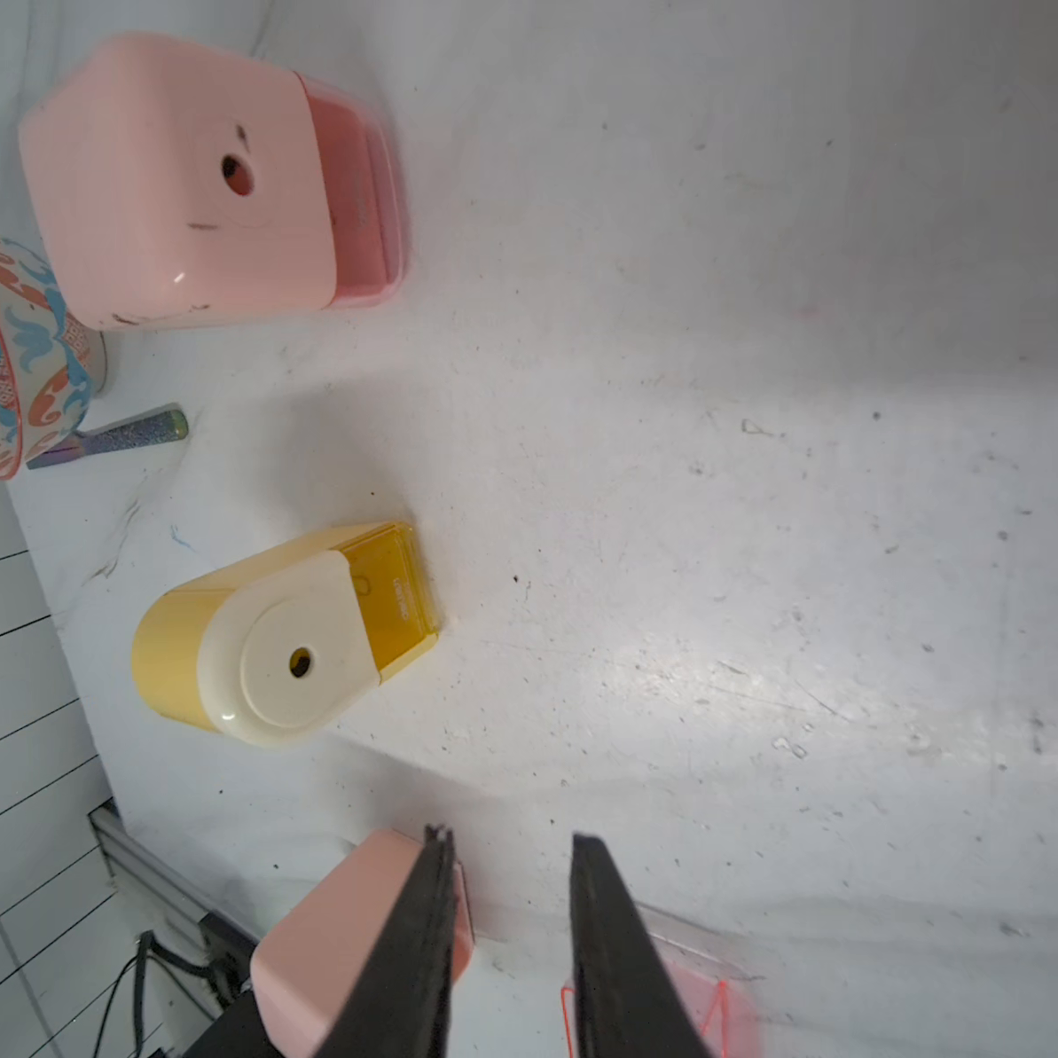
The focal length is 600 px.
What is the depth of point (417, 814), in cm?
27.9
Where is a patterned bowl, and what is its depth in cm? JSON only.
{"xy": [13, 364], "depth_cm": 26.3}
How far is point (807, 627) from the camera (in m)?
0.154
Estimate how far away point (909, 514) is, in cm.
13.4
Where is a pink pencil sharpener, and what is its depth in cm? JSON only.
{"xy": [208, 171], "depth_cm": 13.7}
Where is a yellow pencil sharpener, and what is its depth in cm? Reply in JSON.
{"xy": [262, 645], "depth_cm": 17.0}
